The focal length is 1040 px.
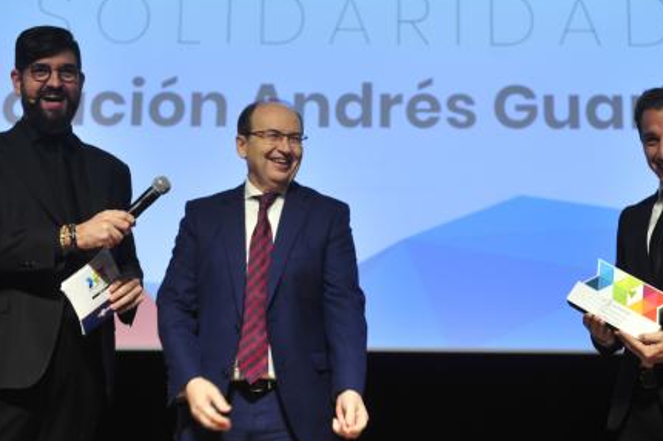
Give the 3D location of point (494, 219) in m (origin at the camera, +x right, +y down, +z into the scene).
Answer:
(0.52, 0.00, 3.35)

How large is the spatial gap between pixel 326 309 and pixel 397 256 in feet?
3.33

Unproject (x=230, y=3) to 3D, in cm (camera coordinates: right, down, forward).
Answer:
(-34, -73, 353)

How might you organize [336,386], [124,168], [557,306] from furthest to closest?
[557,306], [124,168], [336,386]

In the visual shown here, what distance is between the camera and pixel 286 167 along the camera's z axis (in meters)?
2.41

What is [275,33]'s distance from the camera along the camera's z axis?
138 inches

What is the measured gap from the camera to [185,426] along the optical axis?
7.32ft

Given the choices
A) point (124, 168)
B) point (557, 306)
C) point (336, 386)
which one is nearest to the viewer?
point (336, 386)

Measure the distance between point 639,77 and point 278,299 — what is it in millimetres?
1715

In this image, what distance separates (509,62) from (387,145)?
498 millimetres

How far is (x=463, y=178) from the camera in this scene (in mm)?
3391

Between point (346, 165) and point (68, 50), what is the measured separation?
1084mm

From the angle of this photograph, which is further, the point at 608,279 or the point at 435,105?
the point at 435,105

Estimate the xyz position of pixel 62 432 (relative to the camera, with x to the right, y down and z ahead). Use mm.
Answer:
(-618, 487, 2421)

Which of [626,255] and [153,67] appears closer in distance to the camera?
[626,255]

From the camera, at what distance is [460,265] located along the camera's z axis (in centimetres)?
334

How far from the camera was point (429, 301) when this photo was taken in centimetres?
331

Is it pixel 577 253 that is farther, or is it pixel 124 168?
pixel 577 253

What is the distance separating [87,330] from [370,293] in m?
1.18

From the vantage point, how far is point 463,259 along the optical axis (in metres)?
3.34

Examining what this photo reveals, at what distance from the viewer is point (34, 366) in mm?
2366

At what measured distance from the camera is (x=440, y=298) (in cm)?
331

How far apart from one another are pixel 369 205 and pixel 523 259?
1.71 ft
